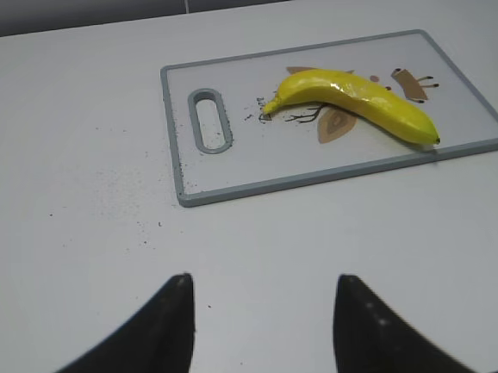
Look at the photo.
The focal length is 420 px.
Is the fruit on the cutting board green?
No, the fruit on the cutting board is yellow.
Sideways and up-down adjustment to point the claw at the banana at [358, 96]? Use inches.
4.0 inches right, 0.5 inches up
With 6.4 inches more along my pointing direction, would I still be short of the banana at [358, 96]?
yes
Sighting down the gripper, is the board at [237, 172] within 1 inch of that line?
no
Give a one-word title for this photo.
Banana
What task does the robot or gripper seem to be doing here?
It may be about to pick up something from the board or to have just placed it there, though the photo doesn't show which.
